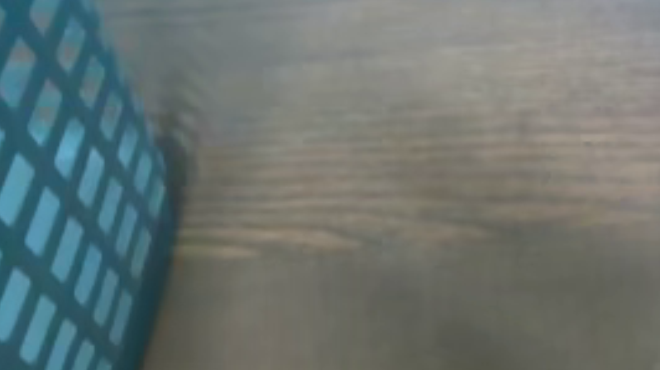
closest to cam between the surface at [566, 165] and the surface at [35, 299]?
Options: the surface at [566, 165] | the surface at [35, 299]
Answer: the surface at [35, 299]
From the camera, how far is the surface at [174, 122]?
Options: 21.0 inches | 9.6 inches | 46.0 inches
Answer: 21.0 inches
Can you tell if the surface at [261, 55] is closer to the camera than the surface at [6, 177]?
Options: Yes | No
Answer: No
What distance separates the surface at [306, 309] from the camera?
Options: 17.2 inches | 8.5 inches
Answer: 17.2 inches
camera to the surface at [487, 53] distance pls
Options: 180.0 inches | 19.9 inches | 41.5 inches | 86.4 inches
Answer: 19.9 inches
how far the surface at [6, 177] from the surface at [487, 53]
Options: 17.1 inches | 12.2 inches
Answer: 12.2 inches
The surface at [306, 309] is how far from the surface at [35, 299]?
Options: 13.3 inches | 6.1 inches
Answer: 6.1 inches
